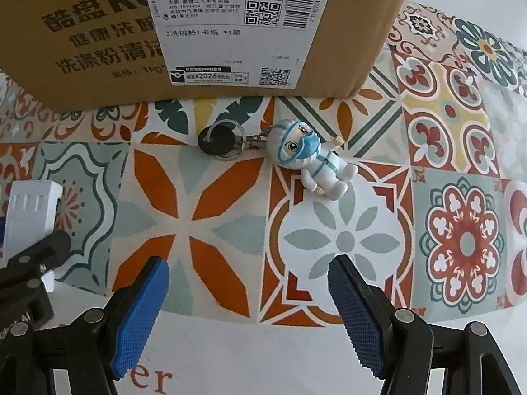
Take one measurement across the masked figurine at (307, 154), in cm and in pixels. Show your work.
Actual span ≈ 5.1 cm
Edge pixels: (269, 132), (350, 179)
Span in pixels = √((350 − 269)² + (179 − 132)²) = 94 px
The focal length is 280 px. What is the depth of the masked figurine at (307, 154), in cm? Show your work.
Depth = focal length × actual span ÷ span in pixels = 280 × 5.1 ÷ 94 = 15.2 cm
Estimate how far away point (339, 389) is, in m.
0.124
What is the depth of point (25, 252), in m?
0.114
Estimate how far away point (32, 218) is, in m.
0.146
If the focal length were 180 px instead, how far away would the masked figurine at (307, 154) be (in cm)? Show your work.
Depth = focal length × actual span ÷ span in pixels = 180 × 5.1 ÷ 94 = 9.8 cm
